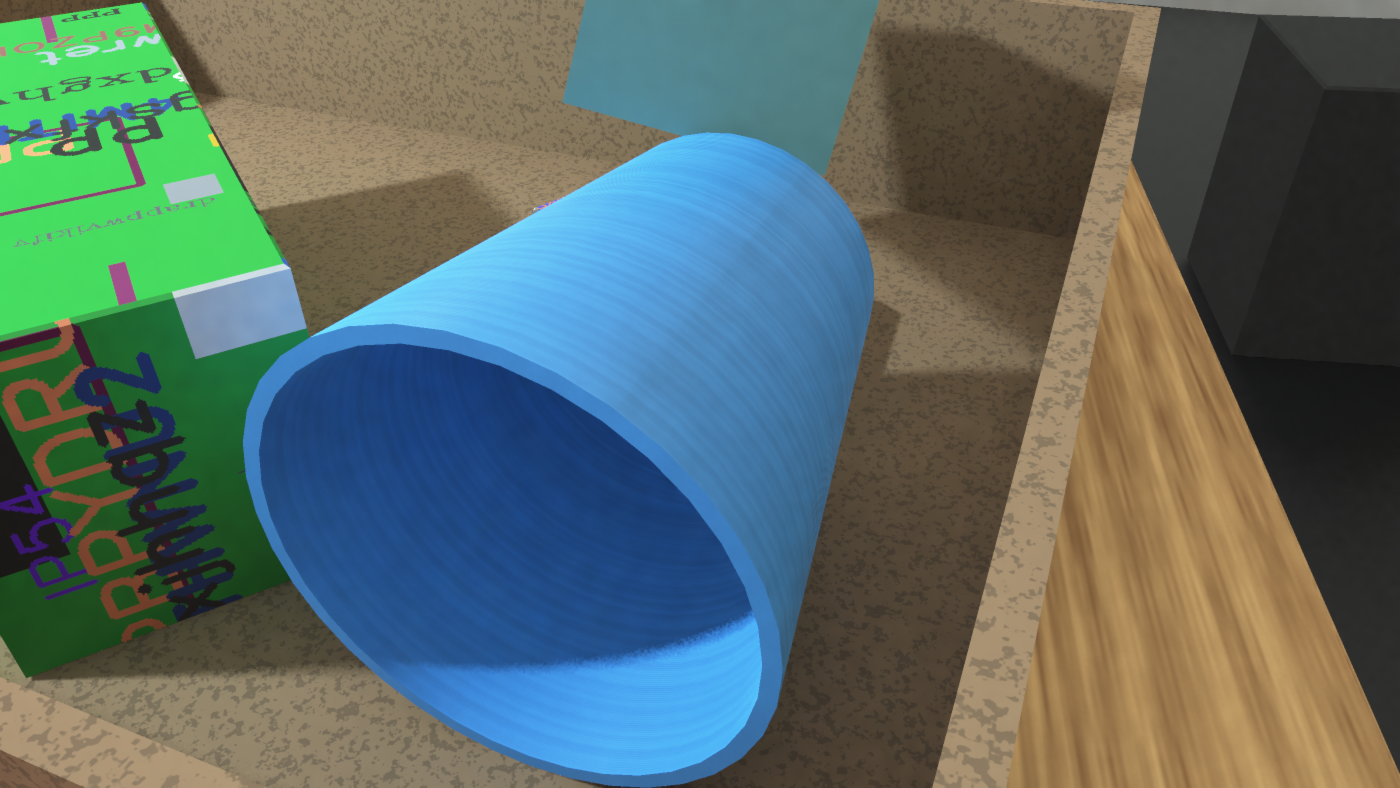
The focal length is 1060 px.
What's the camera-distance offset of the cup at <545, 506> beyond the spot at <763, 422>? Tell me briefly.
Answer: Close to 68 millimeters.
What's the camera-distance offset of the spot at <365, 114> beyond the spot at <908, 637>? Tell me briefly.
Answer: Close to 214 millimeters.
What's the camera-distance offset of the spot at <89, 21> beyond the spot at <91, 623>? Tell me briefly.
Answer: Close to 96 millimeters.
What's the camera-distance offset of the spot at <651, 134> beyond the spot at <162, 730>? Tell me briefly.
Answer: Close to 185 millimeters.
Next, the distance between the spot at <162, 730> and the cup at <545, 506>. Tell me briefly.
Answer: Around 81 millimeters, point to point.
